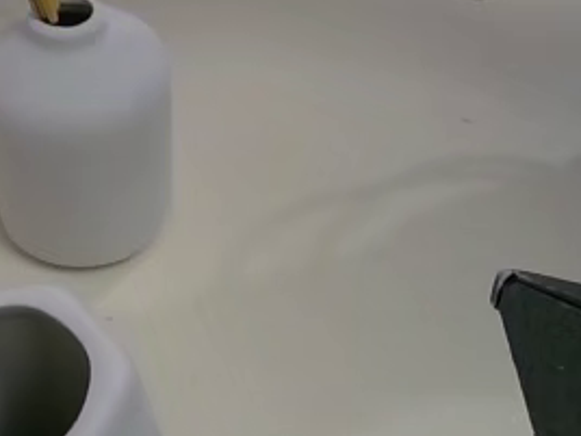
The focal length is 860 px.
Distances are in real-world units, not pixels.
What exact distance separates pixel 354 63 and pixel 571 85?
99 millimetres

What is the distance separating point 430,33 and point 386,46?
1.02 inches

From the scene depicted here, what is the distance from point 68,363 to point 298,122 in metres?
0.259

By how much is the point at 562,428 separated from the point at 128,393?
69 millimetres

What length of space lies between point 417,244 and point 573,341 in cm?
25.6

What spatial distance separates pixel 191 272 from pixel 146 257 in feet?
0.063

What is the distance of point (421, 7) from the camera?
0.459 metres

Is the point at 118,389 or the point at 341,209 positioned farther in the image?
the point at 341,209

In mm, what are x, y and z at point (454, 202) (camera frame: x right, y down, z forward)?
(65, -6, 365)

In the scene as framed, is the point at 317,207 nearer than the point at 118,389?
No

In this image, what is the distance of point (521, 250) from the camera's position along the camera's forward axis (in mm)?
351

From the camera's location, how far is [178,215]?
34.6cm

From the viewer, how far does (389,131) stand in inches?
15.45

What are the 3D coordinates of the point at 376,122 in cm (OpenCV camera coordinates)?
(3.6, -4.2, 39.5)

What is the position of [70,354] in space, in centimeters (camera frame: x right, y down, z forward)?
(-3.8, 2.4, 14.3)

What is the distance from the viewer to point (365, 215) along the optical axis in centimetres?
35.6

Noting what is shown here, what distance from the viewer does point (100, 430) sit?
0.130m

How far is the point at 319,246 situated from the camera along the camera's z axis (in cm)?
34.3

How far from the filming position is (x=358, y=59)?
42.5 cm

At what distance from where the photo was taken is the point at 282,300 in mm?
322
